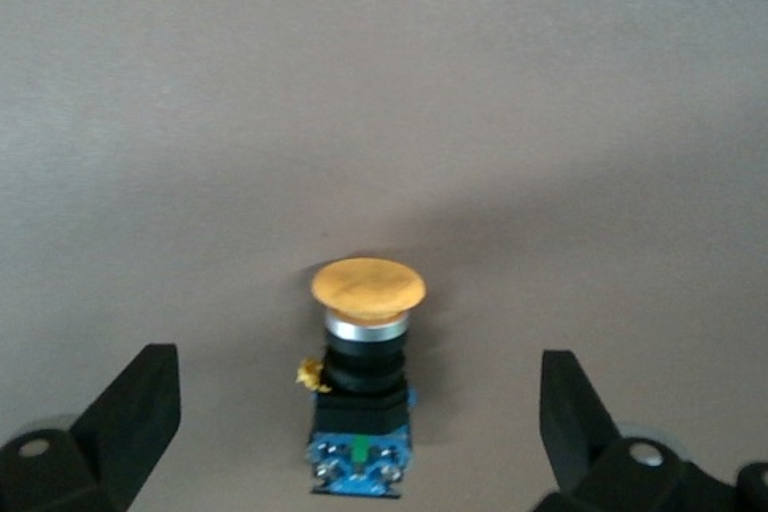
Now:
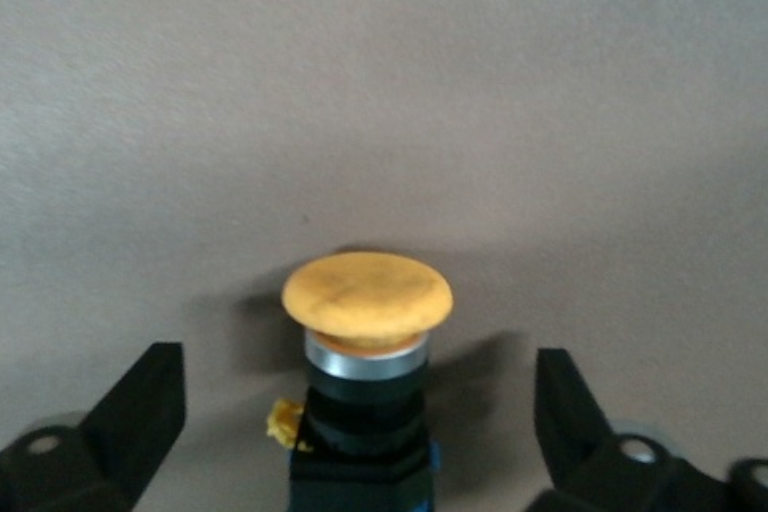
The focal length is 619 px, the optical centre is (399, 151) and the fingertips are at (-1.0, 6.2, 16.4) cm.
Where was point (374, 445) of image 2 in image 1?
[371, 385]
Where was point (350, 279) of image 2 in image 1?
[357, 276]
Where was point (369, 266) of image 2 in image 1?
[369, 268]
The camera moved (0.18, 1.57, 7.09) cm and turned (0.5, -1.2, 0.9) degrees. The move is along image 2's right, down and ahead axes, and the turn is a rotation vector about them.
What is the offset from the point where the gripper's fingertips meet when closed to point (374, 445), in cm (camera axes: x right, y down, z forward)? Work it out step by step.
Match in image 1: (371, 385)
Lens distortion: small
Without the rotation = (371, 385) rotated by (-0.5, 1.2, -0.9) degrees = (388, 391)
Disparity in y = 391 - 445 = -54 px
Pixels from centre = 391 - 151 = 240 px
Depth = (focal length * move down - pixels from centre * move ahead) / disparity = (619 * 1.57 - 240 * 7.09) / (-54) = (971.83 - 1701.6) / (-54) = -729.77 / (-54) = 13.5 cm
Right of the camera = (x - centre x) * depth / focal length = (374 - 399) * 13.5 / 619 = -0.5 cm
Down from the camera = (y - centre y) * depth / focal length = (445 - 151) * 13.5 / 619 = 6.4 cm
From the fingertips = (right, down, depth) - fingertips = (-0.5, 6.4, 13.5) - (-1.0, 6.2, 16.4) = (0.5, 0.2, -2.9) cm
Between the fingers? maybe
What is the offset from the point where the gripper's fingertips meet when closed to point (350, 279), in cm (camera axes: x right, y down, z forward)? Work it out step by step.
Match in image 1: (357, 276)
Lens distortion: small
Without the rotation = (357, 276) rotated by (-0.5, 1.2, -0.9) degrees = (372, 282)
Disparity in x = 372 - 350 = 22 px
Pixels from centre = 372 - 399 = -27 px
Depth = (focal length * move right - pixels from centre * move ahead) / disparity = (619 * 0.18 - (-27) * 7.09) / 22 = (111.42 - (-191.43)) / 22 = 302.85 / 22 = 13.8 cm
Right of the camera = (x - centre x) * depth / focal length = (350 - 399) * 13.8 / 619 = -1.1 cm
Down from the camera = (y - centre y) * depth / focal length = (279 - 151) * 13.8 / 619 = 2.9 cm
From the fingertips = (right, down, depth) - fingertips = (-1.1, 2.9, 13.8) - (-1.0, 6.2, 16.4) = (-0.1, -3.3, -2.6) cm
Between the fingers? no
